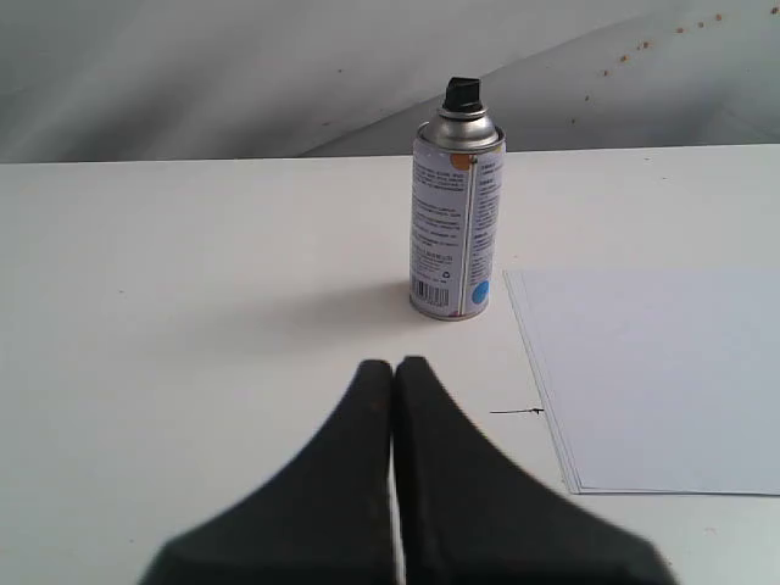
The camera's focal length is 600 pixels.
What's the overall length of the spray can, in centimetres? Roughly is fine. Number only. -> 16
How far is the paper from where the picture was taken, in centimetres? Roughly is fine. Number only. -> 39
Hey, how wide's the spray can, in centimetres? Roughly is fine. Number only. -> 6
